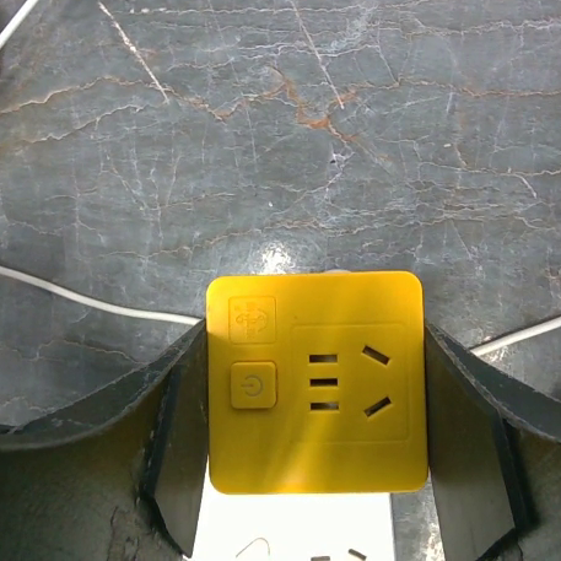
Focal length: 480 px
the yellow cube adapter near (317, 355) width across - 0.057 m
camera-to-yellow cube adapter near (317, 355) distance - 0.128 m
